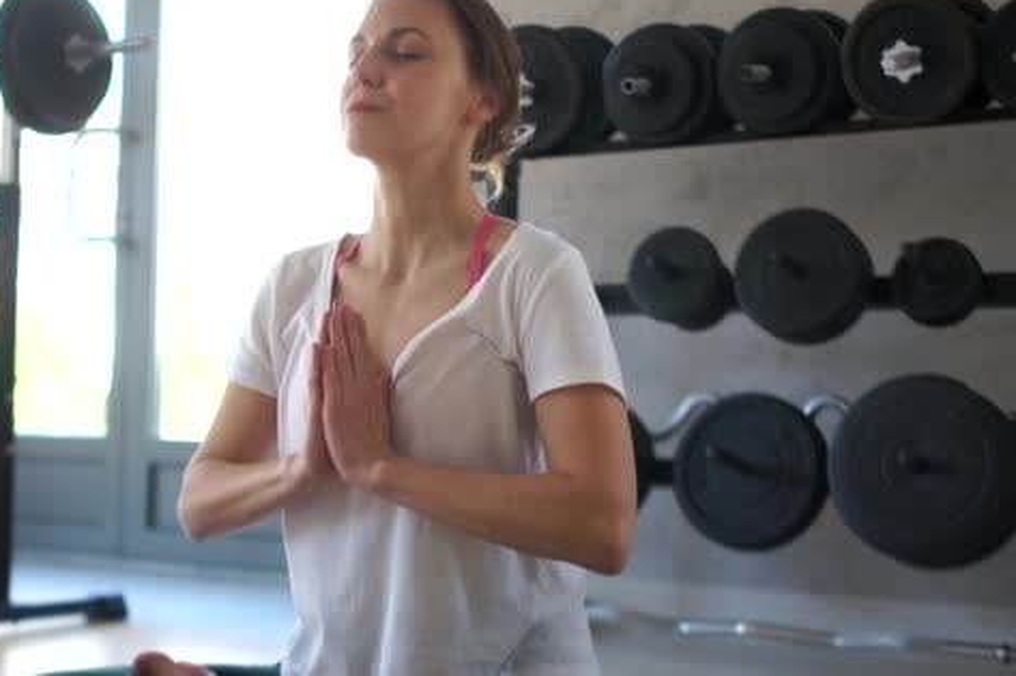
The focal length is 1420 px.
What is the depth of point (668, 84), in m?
3.053
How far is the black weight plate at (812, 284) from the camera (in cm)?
280.3
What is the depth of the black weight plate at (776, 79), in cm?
288.9
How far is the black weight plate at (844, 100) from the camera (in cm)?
289.6
